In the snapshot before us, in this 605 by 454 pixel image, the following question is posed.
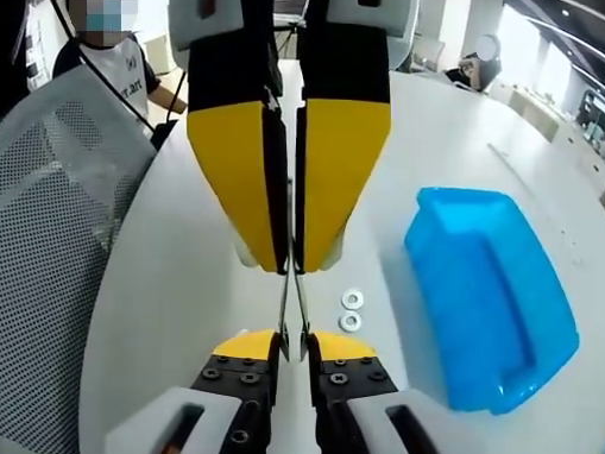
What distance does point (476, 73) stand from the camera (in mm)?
1361

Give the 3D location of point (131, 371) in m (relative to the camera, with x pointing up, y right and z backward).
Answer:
(-0.097, -0.112, -0.117)

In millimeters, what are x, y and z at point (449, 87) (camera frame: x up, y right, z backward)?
(483, 520, -669)

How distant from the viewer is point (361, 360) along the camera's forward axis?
8.0cm

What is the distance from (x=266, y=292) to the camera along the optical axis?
0.17 meters

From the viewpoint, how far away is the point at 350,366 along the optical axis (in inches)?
3.04

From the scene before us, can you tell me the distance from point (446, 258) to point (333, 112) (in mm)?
137

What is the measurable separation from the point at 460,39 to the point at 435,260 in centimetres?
404.8

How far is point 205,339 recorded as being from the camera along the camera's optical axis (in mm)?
142

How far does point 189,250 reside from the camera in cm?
18.6

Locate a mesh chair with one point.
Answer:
(23, 238)

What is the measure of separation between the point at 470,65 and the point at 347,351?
2.35 m

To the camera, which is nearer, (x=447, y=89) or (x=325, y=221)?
(x=325, y=221)

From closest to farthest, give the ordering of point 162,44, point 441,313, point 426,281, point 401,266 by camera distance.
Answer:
point 441,313, point 426,281, point 401,266, point 162,44

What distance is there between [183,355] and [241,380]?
93 millimetres

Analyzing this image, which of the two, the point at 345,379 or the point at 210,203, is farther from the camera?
the point at 210,203

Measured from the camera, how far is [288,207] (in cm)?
7.7

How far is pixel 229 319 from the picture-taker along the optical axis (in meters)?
0.15
